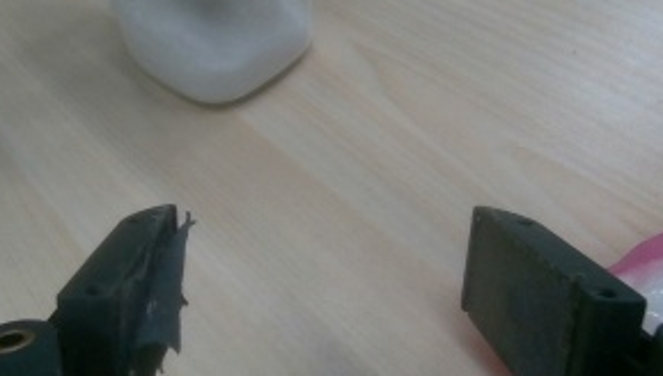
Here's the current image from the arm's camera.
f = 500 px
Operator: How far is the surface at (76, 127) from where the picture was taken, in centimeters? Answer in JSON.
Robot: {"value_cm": 20.0}
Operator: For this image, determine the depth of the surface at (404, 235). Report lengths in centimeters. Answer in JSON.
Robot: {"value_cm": 17.5}
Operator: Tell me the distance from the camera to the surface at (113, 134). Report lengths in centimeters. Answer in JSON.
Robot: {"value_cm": 19.9}
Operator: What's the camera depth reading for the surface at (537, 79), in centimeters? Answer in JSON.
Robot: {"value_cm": 22.8}
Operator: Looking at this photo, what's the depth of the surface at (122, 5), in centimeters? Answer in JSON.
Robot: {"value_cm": 18.9}
